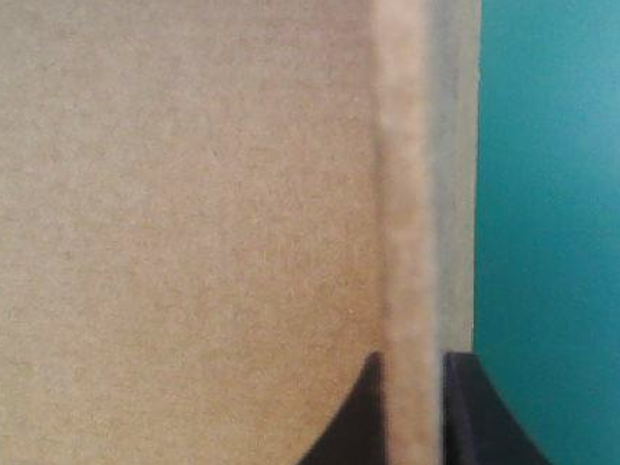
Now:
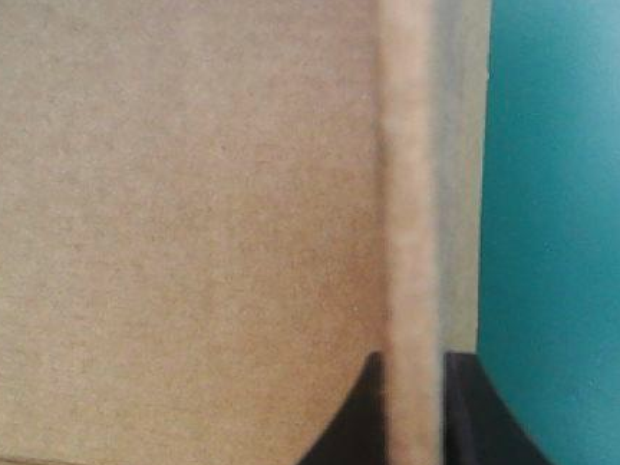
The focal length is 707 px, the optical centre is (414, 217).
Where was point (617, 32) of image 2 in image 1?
out of view
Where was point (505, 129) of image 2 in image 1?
[586, 182]
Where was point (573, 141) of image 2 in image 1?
out of view
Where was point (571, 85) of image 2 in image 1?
out of view
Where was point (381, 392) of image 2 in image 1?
on the gripper
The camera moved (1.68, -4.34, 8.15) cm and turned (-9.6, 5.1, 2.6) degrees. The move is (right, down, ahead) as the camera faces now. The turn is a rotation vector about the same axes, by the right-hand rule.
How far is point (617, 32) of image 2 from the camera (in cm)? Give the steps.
Match in image 1: out of view, so can't triangulate
Estimated depth ≈ 22.8 cm
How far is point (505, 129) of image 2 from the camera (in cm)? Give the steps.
Match in image 1: (586, 182)
Lens distortion: small
With the camera's turn undone = (586, 182) rotated by (9.6, -5.1, -2.6) degrees = (519, 56)
Disparity in y = 56 - 129 = -73 px
Pixels from centre = 56 - 217 = -161 px
Depth = (focal length × move down - pixels from centre × move ahead) / disparity = (707 × (-4.34) - (-161) × 8.15) / (-73) = (-3068.38 - (-1312.15)) / (-73) = -1756.23 / (-73) = 24.1 cm
